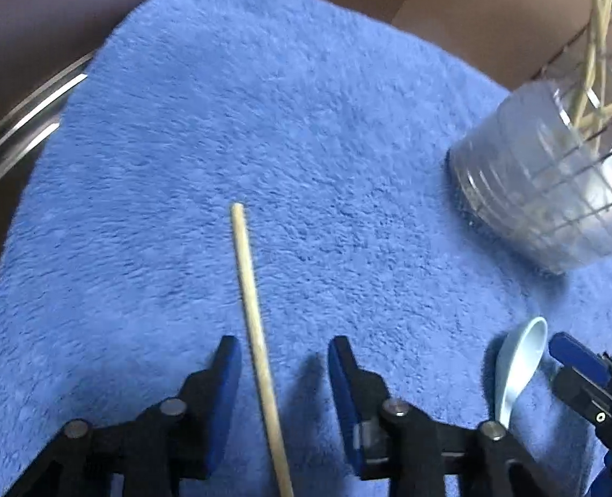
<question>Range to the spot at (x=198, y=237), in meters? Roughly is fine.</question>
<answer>0.14 meters</answer>
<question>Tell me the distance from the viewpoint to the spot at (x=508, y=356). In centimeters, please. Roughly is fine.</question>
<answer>15 centimeters</answer>
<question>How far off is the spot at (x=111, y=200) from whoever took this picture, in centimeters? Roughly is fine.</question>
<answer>13 centimeters</answer>
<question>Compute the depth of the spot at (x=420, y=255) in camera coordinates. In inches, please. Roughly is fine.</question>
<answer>7 inches</answer>
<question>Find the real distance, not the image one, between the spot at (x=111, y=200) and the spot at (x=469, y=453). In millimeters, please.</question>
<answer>169 millimeters</answer>
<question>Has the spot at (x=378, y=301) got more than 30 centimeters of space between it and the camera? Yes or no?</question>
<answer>no</answer>
